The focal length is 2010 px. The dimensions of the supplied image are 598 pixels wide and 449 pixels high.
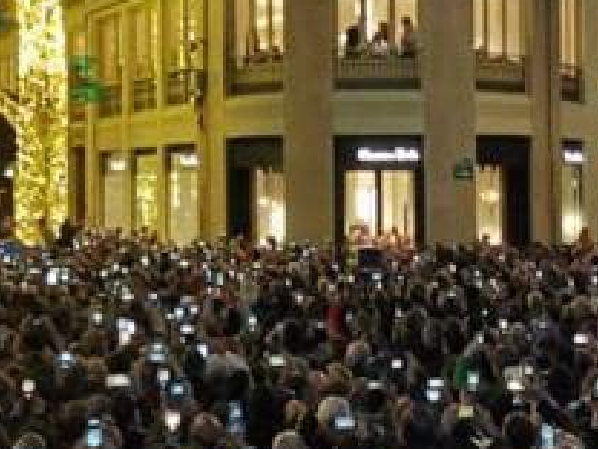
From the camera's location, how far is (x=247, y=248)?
3206cm

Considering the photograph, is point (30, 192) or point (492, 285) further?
point (30, 192)

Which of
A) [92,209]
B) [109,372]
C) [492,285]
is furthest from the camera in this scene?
[92,209]

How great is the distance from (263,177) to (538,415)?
91.6 ft

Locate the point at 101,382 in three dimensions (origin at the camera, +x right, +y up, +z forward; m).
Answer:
(-1.35, -1.08, 13.75)

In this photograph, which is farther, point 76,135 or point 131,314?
point 76,135

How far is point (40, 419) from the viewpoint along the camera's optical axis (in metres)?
12.5

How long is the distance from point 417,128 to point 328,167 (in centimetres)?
191

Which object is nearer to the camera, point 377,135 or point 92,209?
point 377,135

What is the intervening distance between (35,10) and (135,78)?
53.3ft

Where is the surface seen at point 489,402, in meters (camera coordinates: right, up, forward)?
(1.24, -1.16, 13.45)

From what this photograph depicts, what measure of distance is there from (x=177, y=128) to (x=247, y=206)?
4.35m

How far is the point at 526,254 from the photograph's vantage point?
3040 cm

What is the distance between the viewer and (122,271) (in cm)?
2468

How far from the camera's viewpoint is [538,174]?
4224cm

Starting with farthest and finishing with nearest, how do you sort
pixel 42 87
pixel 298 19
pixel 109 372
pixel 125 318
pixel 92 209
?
pixel 92 209 → pixel 298 19 → pixel 42 87 → pixel 125 318 → pixel 109 372

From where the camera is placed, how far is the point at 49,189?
32.8 metres

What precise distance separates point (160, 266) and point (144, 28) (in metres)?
22.5

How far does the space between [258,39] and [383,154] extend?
3517 millimetres

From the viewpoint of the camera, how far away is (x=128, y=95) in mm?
48794

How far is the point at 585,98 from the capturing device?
4629cm

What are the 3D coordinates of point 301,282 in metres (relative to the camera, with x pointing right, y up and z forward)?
(0.02, -0.68, 23.81)

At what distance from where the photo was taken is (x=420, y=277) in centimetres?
2528
